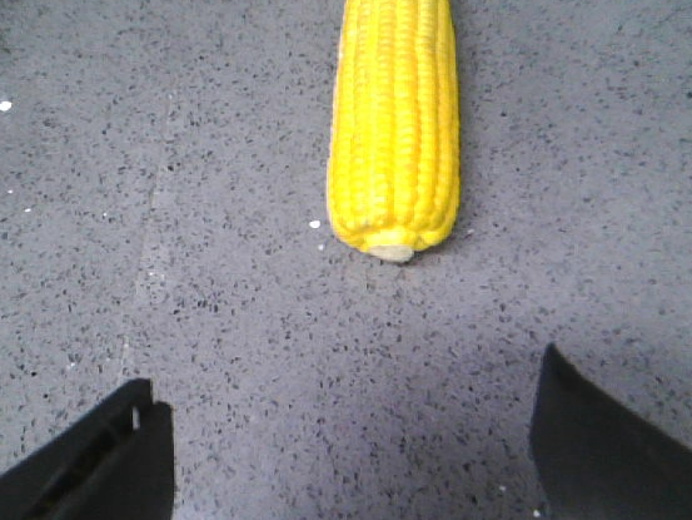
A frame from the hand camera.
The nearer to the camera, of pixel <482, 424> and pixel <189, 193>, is pixel <482, 424>.
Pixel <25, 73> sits 29.8 cm from the camera.
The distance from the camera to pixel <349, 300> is 25.2 cm.
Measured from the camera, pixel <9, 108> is 29.1 cm away.
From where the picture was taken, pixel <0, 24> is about 31.0 cm away.
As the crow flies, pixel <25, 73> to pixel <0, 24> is 3.6 cm.
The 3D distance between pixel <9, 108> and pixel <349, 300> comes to 18.8 cm.
